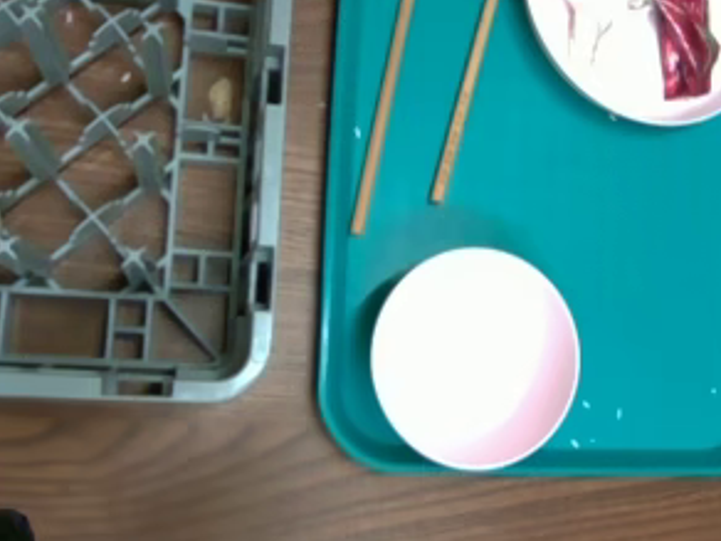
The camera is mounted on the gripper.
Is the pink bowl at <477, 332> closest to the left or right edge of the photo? Right
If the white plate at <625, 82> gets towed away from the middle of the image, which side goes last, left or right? Left
